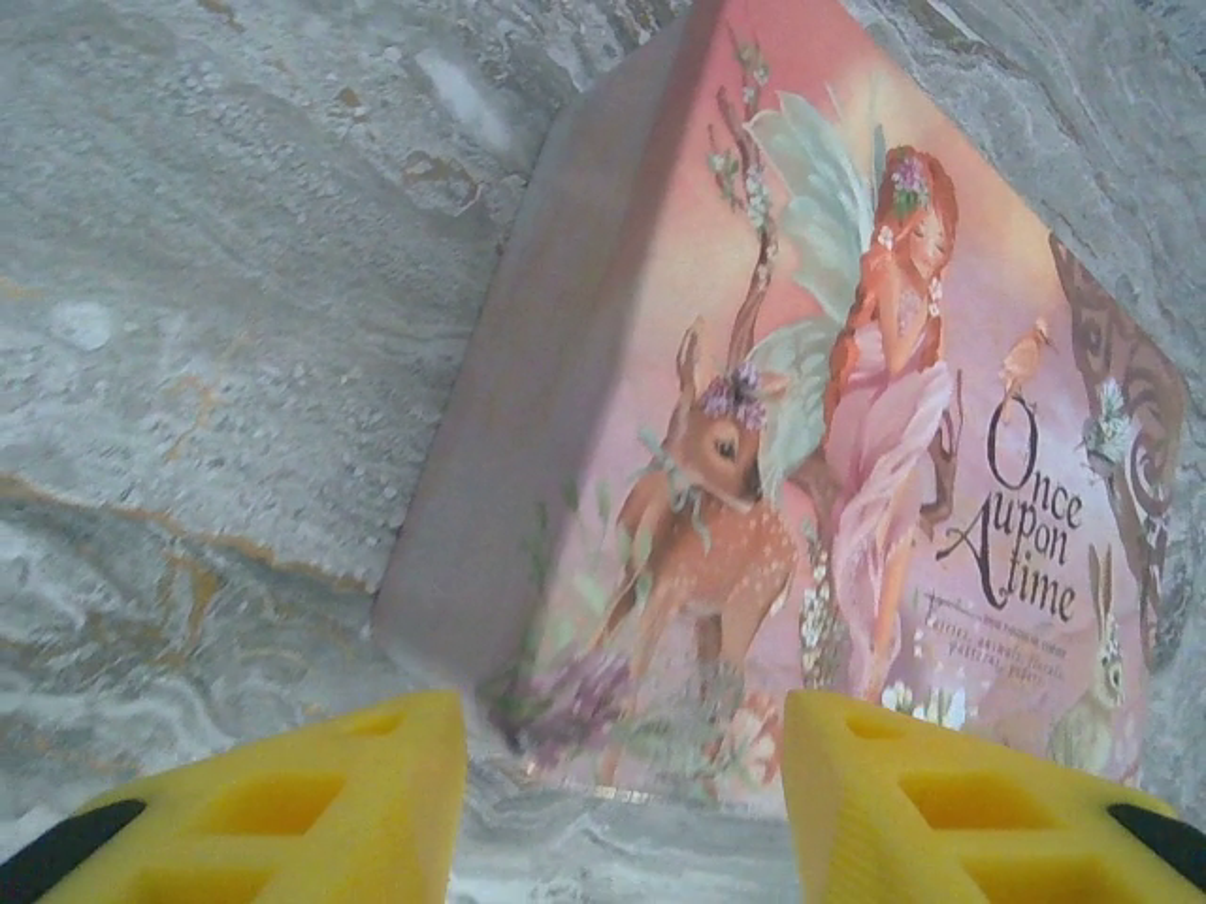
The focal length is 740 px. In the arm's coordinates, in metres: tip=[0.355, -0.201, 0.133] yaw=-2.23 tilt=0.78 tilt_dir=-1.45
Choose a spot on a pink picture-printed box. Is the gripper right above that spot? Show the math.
Pink picture-printed box: at (801, 419)
Going straight down, the gripper lands at: (493, 675)
Error right in the image ≈ 0.068 m
Error up in the image ≈ 0.046 m
Image right, in the arm's axes = (cos(yaw), sin(yaw)) = (cos(-2.23), sin(-2.23)) = (-0.612, -0.790)
Image up, in the arm's axes = (-sin(yaw), cos(yaw)) = (0.790, -0.612)
Move = error right × image right + error up × image up = 0.068 × (-0.612, -0.790) + 0.046 × (0.790, -0.612) = (-0.005, -0.082) m
Target = tip + move = (0.355, -0.201) + (-0.005, -0.082) = (0.350, -0.283) m
Distance to move = √((-0.005)² + (-0.082)²) = 0.082 m
Lined up (within 0.02 m)? 0.082 ≥ 0.02, so no
